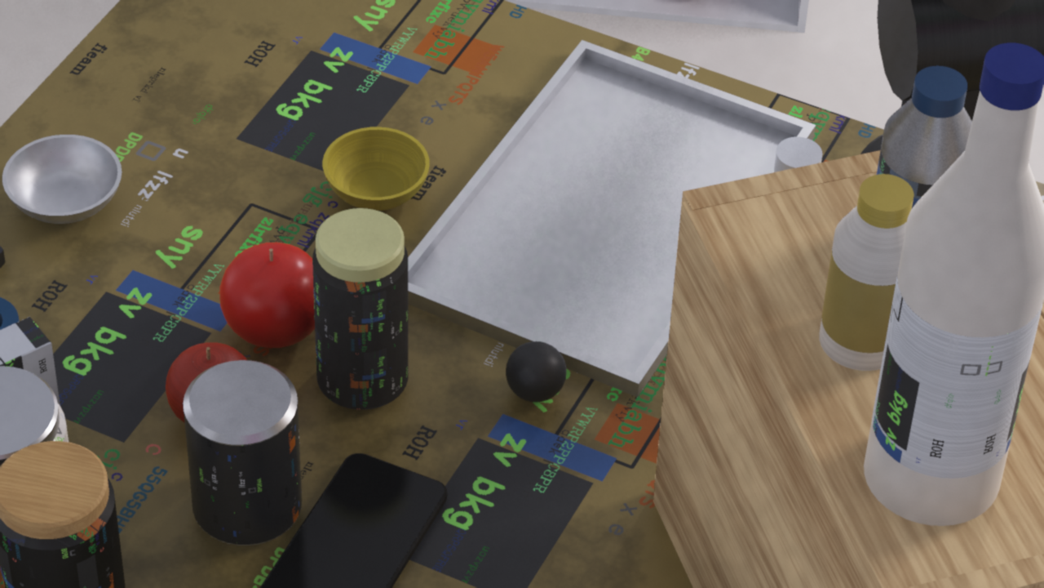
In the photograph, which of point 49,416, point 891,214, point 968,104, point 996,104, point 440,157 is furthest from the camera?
point 440,157

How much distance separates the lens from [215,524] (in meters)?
1.844

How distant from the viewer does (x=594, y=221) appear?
6.823 feet

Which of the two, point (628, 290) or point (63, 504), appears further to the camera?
point (628, 290)

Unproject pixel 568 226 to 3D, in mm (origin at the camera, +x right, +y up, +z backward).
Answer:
(34, 50, -2075)

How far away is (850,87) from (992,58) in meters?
2.158

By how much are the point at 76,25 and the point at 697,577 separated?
189.7cm

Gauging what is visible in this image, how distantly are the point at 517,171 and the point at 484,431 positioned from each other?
263 millimetres

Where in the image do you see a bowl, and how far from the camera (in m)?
(62, 178), 2.095 m

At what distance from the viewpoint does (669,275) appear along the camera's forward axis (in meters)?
2.042

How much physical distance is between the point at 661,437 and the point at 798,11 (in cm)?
178.6

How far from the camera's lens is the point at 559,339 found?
199.4cm

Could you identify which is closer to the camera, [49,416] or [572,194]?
[49,416]

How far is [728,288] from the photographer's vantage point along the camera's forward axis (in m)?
1.642

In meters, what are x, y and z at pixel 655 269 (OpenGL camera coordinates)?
(0.098, 0.018, -2.047)

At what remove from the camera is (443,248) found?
6.743ft

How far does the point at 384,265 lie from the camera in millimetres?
1847

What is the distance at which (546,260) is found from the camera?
2.049 m

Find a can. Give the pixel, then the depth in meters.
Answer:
(243,452), 1.785 meters
